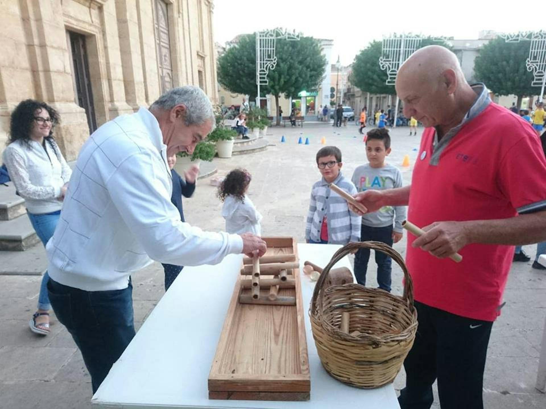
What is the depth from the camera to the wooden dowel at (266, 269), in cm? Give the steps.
Opposite edges: (240, 270), (298, 267)
True size across the view ≈ 30.4 cm
Size in pixels = √((298 - 240)² + (270 - 267)²) = 58 px
Focal length ≈ 360 px
Depth = focal length · true size / size in pixels = 360 · 30.4 / 58 = 188.7 cm
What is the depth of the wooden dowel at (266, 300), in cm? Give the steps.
Opposite edges: (238, 298), (295, 301)
True size across the view ≈ 27.0 cm
Size in pixels = √((295 - 238)² + (301 - 298)²) = 57 px
Depth = focal length · true size / size in pixels = 360 · 27.0 / 57 = 170.5 cm
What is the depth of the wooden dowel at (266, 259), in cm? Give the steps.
Opposite edges: (242, 260), (296, 257)
True size across the view ≈ 29.4 cm
Size in pixels = √((296 - 242)² + (260 - 257)²) = 54 px
Depth = focal length · true size / size in pixels = 360 · 29.4 / 54 = 196.0 cm
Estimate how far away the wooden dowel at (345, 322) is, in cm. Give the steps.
Opposite edges: (345, 311), (345, 333)
True size across the view ≈ 8.1 cm
Size in pixels = 333 - 311 = 22 px
Depth = focal length · true size / size in pixels = 360 · 8.1 / 22 = 132.5 cm
